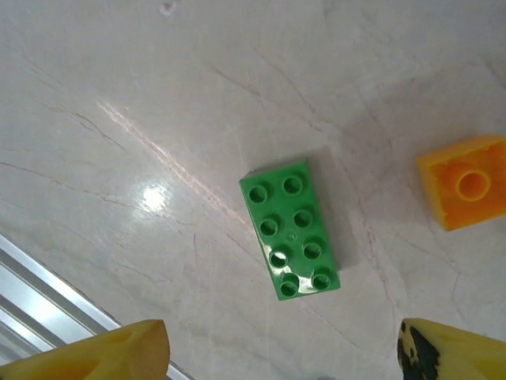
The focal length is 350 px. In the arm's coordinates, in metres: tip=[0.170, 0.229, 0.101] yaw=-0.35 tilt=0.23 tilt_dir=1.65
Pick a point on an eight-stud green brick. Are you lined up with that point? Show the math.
Eight-stud green brick: pixel (289, 228)
Spot straight below the gripper: (295, 245)
Gap right in the picture ≈ -0.003 m
Gap up in the picture ≈ 0.008 m
Picture right, in the arm's axes = (cos(yaw), sin(yaw)) = (cos(-0.35), sin(-0.35)) = (0.939, -0.343)
Picture up, in the arm's axes = (-sin(yaw), cos(yaw)) = (0.343, 0.939)
Move = gap right * picture right + gap up * picture up = -0.003 * (0.939, -0.343) + 0.008 * (0.343, 0.939) = (0.000, 0.009) m
Goal = tip + move = (0.170, 0.229) + (0.000, 0.009) = (0.170, 0.238) m
Length of the move = sqrt(0.000^2 + 0.009^2) = 0.009 m
Lined up (within 0.02 m)? 0.009 < 0.02, so yes
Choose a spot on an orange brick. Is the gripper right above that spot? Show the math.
Orange brick: pixel (468, 182)
Spot straight below the gripper: (295, 245)
Gap right in the picture ≈ 0.074 m
Gap up in the picture ≈ 0.030 m
Picture right, in the arm's axes = (cos(yaw), sin(yaw)) = (cos(-0.35), sin(-0.35)) = (0.939, -0.343)
Picture up, in the arm's axes = (-sin(yaw), cos(yaw)) = (0.343, 0.939)
Move = gap right * picture right + gap up * picture up = 0.074 * (0.939, -0.343) + 0.030 * (0.343, 0.939) = (0.080, 0.003) m
Goal = tip + move = (0.170, 0.229) + (0.080, 0.003) = (0.250, 0.232) m
Length of the move = sqrt(0.080^2 + 0.003^2) = 0.080 m
Lined up (within 0.02 m)? 0.080 >= 0.02, so no
